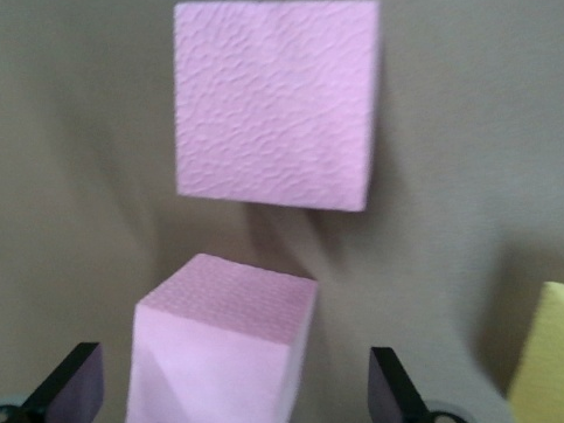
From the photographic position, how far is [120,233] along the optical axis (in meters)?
0.23

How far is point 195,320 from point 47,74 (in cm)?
15.0

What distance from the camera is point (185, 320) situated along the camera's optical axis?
0.16 metres

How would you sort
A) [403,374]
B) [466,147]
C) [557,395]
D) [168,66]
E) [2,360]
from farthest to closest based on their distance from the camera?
[2,360], [168,66], [466,147], [557,395], [403,374]

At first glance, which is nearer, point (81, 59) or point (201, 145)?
point (201, 145)

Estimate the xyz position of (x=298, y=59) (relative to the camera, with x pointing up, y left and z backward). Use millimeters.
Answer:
(44, -5, -129)

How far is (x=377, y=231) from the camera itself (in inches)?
7.86

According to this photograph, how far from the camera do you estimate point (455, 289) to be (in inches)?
7.77

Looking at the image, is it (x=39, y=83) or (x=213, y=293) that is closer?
(x=213, y=293)

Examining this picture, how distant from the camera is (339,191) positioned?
0.14 m

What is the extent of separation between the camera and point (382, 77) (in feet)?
0.60

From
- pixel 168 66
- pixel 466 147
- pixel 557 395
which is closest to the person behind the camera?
pixel 557 395

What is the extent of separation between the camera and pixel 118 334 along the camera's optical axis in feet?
0.80

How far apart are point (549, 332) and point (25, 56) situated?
267 millimetres

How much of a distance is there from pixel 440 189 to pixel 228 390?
0.378 feet

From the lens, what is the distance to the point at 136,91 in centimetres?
21.1

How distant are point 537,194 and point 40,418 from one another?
18.5cm

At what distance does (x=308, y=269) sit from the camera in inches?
8.30

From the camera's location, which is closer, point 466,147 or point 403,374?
point 403,374

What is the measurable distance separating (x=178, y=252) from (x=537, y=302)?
0.532ft

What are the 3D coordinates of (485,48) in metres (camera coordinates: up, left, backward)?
(0.063, -0.078, -0.174)

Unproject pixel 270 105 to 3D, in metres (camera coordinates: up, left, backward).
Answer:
(0.031, 0.004, -0.134)

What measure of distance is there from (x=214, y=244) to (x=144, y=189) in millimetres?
44
